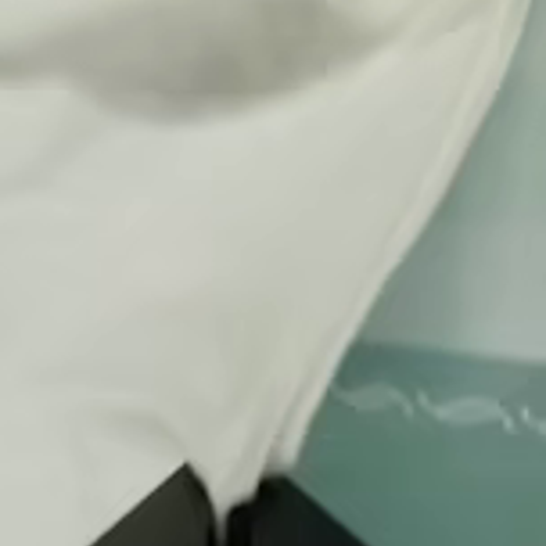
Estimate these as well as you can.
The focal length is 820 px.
[request] the depth at the spot at pixel (493,141) (cm)? Just the number.
[reply] 26.0
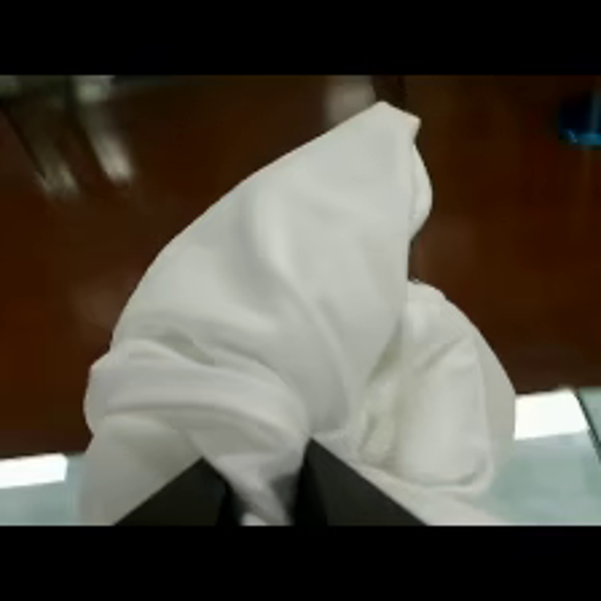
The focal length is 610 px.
[request] the depth at the spot at pixel (470,167) (cm)? Just the number.
[reply] 71.8
